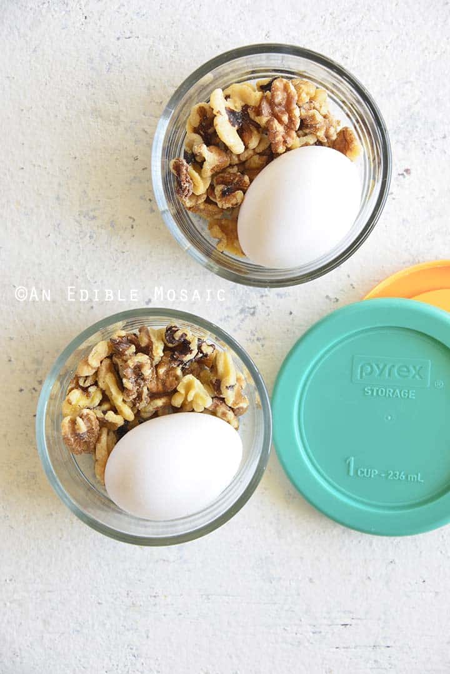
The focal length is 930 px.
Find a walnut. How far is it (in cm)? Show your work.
Position in the image: (280, 114)
Opposite edges: (279, 77), (280, 153)
Size in the image = sqrt((280 - 279)^2 + (153 - 77)^2) = 76 px
Actual size: about 3.0 cm
Depth = focal length * actual size / size in the image = 930 * 3.0 / 76 = 36.7 cm
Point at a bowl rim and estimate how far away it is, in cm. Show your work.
Position in the image: (159, 158)
Opposite edges: (258, 285), (280, 42)
Size in the image = sqrt((280 - 258)^2 + (285 - 42)^2) = 244 px
Actual size: about 10.5 cm
Depth = focal length * actual size / size in the image = 930 * 10.5 / 244 = 40.0 cm
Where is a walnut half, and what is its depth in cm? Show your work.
Position in the image: (81, 432)
Opposite edges: (75, 453), (86, 410)
Size in the image = sqrt((86 - 75)^2 + (453 - 410)^2) = 44 px
Actual size: about 1.9 cm
Depth = focal length * actual size / size in the image = 930 * 1.9 / 44 = 40.2 cm
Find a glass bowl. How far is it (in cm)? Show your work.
Position in the image: (340, 105)
Opposite edges: (176, 237), (358, 83)
Size in the image = sqrt((358 - 176)^2 + (237 - 83)^2) = 238 px
Actual size: about 10.3 cm
Depth = focal length * actual size / size in the image = 930 * 10.3 / 238 = 40.2 cm
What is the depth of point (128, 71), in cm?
41.8
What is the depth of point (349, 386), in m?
0.422
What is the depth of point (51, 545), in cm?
42.7
